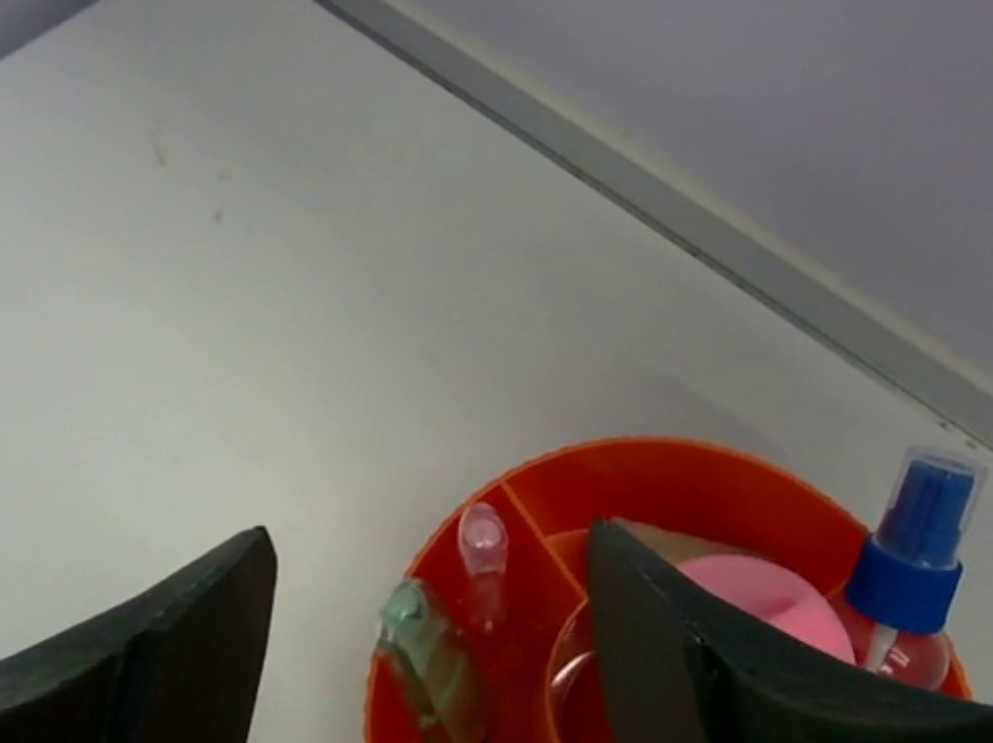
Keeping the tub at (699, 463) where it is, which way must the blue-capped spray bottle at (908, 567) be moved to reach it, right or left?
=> Left.
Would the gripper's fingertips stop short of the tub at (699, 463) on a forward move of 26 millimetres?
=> Yes.
